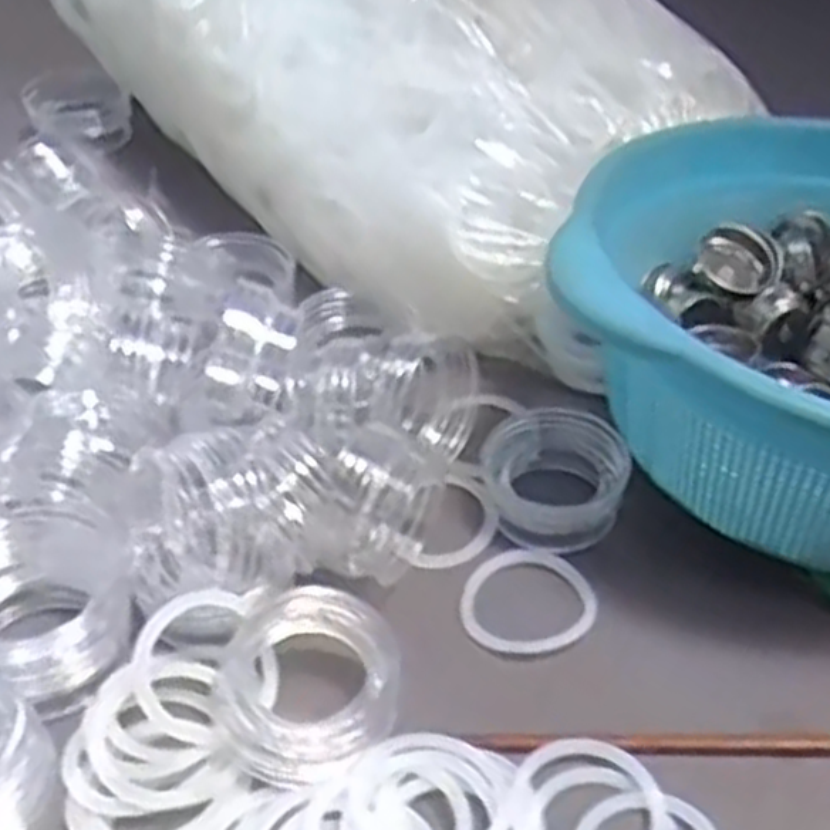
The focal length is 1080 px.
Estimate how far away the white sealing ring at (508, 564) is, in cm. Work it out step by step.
Endpoints: (458, 603), (597, 603)
True span ≈ 6.1 cm
Apparent span = 597 - 458 = 139 px
Depth = focal length × true span / apparent span = 1080 × 6.1 / 139 = 47.4 cm
